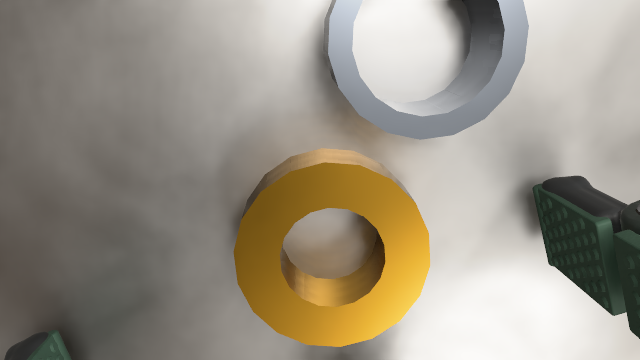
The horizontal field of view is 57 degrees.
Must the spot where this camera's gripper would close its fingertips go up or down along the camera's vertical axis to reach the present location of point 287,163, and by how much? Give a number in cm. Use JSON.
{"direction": "up", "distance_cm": 3.7}

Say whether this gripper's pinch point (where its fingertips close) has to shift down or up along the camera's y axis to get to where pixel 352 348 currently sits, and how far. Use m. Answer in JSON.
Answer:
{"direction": "down", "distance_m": 0.019}

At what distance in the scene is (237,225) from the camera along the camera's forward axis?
0.17 meters

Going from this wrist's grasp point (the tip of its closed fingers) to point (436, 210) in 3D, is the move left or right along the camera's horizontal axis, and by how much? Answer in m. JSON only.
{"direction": "right", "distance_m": 0.038}

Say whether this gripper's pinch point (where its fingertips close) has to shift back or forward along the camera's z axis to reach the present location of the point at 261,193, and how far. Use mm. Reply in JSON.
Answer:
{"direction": "back", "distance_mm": 18}

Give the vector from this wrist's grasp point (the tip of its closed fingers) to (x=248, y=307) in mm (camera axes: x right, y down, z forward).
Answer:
(-17, 5, 9)

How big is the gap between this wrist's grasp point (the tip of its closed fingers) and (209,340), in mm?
35

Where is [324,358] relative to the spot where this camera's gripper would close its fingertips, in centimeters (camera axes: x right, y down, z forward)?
(0.6, 2.2, 1.4)

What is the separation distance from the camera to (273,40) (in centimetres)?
15.7

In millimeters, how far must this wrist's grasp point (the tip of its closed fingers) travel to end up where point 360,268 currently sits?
19

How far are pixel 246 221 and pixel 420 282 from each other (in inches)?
1.93

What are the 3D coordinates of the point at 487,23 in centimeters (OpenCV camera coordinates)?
(4.1, -3.8, 14.4)

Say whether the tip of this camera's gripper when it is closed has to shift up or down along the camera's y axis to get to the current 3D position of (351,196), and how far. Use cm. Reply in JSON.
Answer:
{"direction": "up", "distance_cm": 2.9}

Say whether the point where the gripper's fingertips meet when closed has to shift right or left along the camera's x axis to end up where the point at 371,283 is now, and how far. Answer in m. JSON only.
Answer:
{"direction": "right", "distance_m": 0.019}

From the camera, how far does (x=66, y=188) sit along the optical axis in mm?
165

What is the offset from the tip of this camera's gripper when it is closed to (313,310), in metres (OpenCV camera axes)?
(0.003, 0.002, -0.010)

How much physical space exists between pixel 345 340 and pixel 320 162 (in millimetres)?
50

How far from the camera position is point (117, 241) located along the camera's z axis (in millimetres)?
169

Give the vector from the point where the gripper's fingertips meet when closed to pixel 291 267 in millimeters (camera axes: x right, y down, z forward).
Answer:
(-4, -8, 2)

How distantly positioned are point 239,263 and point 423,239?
0.05m
